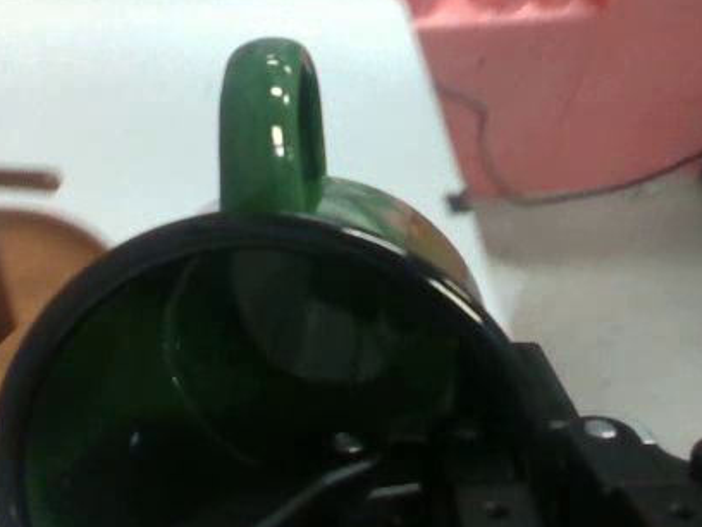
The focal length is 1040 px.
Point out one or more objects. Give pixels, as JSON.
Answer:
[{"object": "green mug", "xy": [270, 384]}]

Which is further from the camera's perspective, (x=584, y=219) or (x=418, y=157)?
(x=584, y=219)

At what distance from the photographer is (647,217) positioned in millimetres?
1408

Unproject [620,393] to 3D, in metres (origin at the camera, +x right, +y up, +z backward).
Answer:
(0.313, -0.151, -1.236)

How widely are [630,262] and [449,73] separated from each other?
1.240 ft

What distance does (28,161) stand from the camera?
0.60 meters

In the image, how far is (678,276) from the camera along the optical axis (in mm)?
1354

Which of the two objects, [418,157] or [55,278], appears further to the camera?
[418,157]

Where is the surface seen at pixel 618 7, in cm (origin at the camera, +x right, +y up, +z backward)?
(29.5, 28.3, -114.9)

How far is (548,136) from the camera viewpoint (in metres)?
1.31

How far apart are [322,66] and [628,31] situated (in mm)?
625

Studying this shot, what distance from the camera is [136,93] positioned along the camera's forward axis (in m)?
0.64

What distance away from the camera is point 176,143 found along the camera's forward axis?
61.7cm

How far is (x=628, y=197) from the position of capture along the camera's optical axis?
1425 millimetres

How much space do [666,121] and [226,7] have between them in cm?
80.5

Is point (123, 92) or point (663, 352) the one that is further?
point (663, 352)

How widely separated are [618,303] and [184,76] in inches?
32.08

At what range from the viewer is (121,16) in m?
0.68
